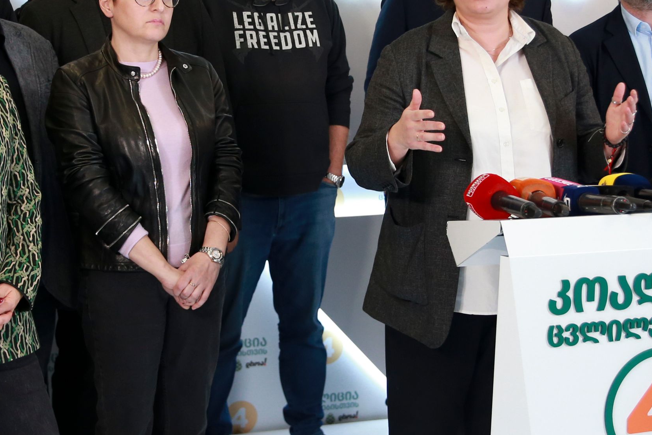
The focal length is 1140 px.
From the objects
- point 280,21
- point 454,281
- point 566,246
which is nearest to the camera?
point 566,246

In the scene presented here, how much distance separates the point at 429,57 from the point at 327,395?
2.30 meters

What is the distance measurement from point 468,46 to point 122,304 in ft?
3.55

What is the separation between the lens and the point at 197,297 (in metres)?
2.90

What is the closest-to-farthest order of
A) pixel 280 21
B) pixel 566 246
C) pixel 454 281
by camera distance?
pixel 566 246
pixel 454 281
pixel 280 21

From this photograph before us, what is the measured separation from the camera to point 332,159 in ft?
13.6

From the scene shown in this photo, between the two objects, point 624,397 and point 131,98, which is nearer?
point 624,397

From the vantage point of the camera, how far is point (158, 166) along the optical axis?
2.90 meters

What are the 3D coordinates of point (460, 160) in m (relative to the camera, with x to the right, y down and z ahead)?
(0.33, -0.14, 2.77)

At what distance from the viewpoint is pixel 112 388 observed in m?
2.90

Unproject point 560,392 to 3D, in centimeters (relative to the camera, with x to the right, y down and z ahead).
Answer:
(46, 34, 221)

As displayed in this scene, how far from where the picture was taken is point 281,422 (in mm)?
4812

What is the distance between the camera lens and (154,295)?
9.55 ft

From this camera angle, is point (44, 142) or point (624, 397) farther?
point (44, 142)

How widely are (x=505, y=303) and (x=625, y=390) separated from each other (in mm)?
312

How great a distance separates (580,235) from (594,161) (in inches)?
27.6

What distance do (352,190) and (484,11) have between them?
2041 millimetres

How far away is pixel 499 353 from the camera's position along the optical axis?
227 cm

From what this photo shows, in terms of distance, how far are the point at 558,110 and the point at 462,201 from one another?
1.12 feet

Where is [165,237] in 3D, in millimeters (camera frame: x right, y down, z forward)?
(-407, 50, 2918)

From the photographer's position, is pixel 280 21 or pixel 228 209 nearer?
pixel 228 209

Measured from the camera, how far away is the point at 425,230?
2790 millimetres

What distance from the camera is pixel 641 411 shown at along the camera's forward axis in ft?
7.44
